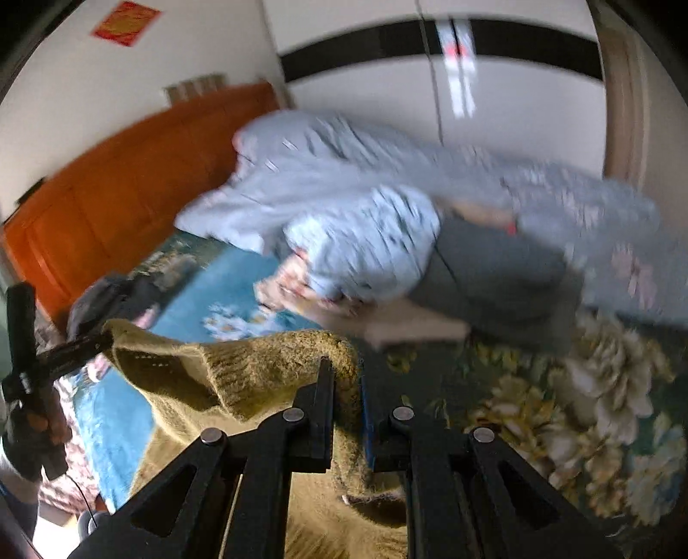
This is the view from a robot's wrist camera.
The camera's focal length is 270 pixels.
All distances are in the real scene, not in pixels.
Work out how far pixel (256, 450) is from pixel (205, 227). Round it.
Approx. 100cm

Work out how far pixel (387, 253) is from pixel (311, 214). Round it.
Approx. 24cm

Work out how far pixel (330, 69) is from pixel (318, 347). Round it.
Approx. 190cm

